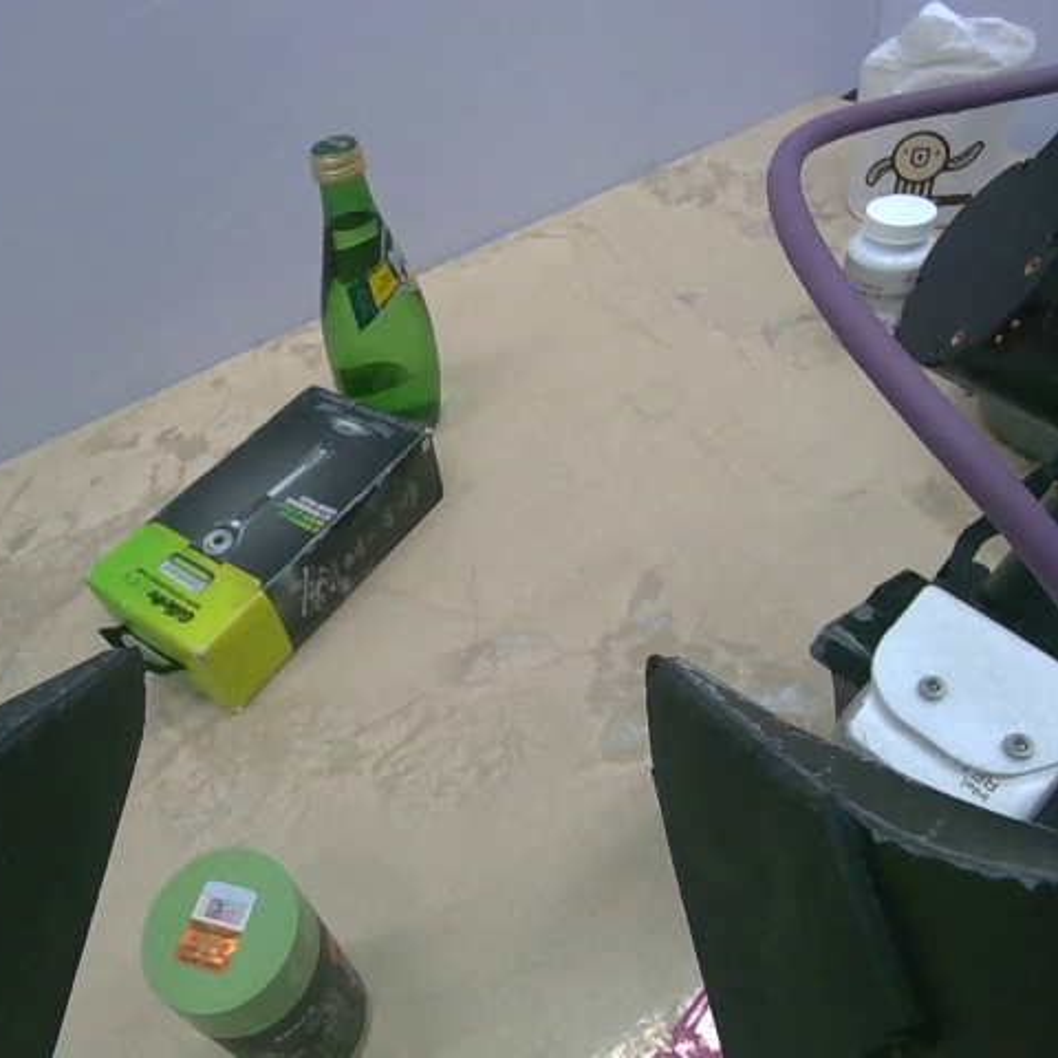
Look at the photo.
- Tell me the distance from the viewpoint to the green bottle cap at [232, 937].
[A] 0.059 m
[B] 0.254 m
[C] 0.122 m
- B
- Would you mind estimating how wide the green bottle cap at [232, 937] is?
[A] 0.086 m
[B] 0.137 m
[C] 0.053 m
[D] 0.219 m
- C
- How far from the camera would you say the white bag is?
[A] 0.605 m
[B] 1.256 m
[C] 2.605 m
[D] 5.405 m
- A
